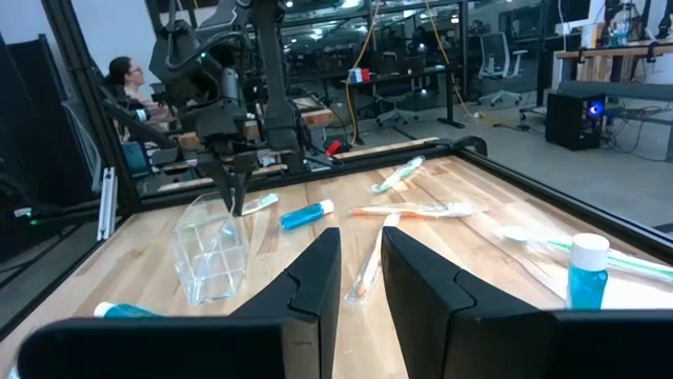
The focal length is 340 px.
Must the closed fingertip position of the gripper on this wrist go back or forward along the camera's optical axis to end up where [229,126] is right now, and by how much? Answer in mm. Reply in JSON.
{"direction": "forward", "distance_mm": 294}

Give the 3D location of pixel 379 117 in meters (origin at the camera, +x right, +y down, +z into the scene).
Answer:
(0.595, -0.962, 4.670)

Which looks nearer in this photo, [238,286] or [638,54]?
[238,286]

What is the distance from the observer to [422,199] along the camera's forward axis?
583mm

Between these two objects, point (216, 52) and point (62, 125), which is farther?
point (62, 125)

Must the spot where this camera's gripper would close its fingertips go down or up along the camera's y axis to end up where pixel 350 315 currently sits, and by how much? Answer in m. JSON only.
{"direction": "down", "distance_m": 0.111}

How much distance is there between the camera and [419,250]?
89 mm

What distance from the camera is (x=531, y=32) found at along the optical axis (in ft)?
13.789

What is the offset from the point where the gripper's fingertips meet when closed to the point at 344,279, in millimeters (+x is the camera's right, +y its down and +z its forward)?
(0, 89, 297)

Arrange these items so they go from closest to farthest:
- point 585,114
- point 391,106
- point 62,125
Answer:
point 585,114
point 62,125
point 391,106

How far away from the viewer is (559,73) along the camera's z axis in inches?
143.14

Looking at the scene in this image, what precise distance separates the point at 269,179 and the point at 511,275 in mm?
526

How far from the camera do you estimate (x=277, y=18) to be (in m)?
0.656

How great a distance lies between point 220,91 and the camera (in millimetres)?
428

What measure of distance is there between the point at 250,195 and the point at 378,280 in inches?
16.59

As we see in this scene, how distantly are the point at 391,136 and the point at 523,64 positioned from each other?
7.066ft

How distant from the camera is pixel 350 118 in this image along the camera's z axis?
436.6cm

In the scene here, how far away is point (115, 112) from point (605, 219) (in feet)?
2.686

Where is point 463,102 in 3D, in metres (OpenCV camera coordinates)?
(1.855, -1.241, 4.969)

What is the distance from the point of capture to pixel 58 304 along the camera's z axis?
442 mm

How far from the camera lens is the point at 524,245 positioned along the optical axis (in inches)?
16.34

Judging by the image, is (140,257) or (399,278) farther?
(140,257)

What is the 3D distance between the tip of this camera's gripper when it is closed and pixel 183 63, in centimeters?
36.2

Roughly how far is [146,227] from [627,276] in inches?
28.26

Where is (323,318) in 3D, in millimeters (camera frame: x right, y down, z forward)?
(-2, 23, 62)

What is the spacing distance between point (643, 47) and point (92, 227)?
11.617 ft

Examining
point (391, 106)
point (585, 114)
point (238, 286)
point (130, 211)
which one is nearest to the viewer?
point (238, 286)
